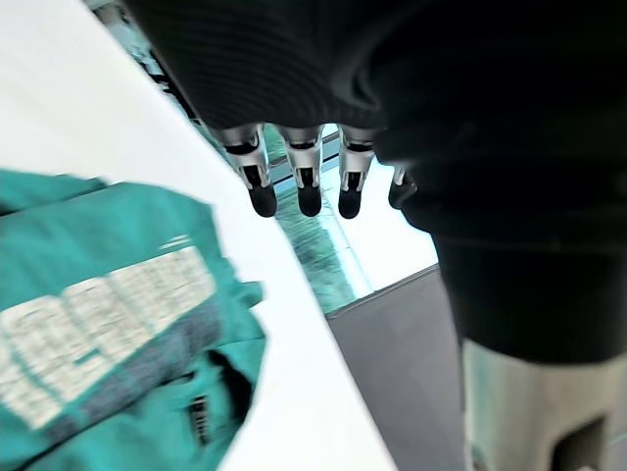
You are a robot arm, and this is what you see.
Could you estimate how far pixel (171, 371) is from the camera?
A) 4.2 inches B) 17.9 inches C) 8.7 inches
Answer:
C
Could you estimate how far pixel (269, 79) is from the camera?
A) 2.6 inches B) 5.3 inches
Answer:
A
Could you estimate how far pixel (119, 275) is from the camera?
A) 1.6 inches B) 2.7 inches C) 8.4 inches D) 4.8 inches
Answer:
C
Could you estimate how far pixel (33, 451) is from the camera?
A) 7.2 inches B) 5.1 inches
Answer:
B
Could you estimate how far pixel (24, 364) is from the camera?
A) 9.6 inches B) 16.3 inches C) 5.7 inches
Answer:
C
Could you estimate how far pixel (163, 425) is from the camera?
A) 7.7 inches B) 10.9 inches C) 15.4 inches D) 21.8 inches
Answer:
A
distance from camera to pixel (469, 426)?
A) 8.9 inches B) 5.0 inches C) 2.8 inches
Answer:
C
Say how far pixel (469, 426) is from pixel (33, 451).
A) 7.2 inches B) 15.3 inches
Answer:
A
